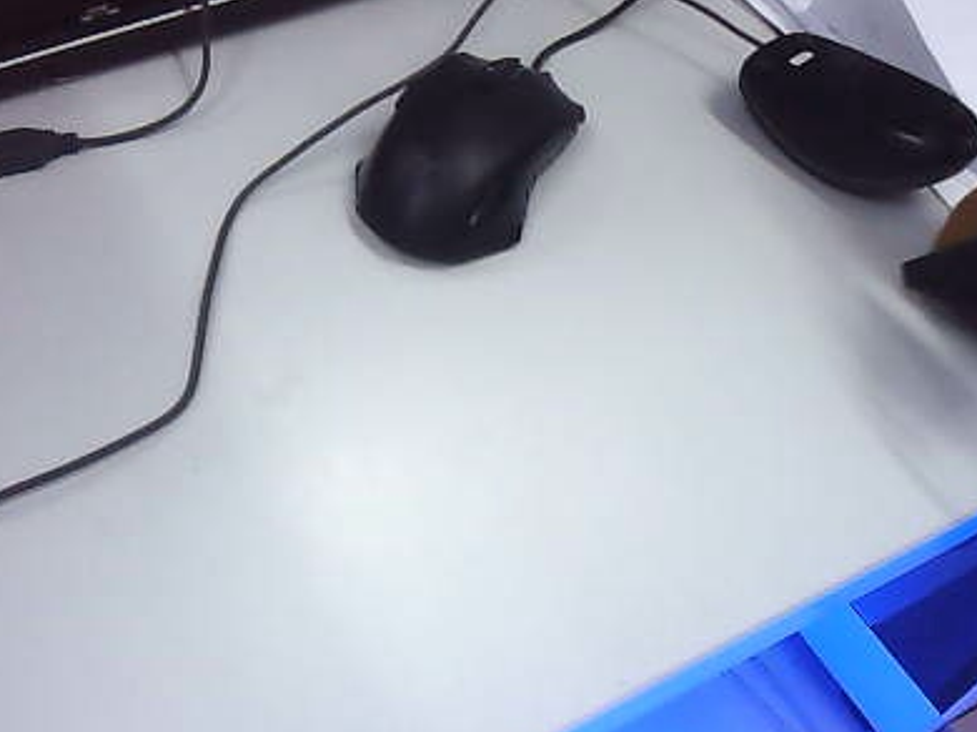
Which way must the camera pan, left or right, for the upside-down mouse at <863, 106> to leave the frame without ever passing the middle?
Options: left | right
left
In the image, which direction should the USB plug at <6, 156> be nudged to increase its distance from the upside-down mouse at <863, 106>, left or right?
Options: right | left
left
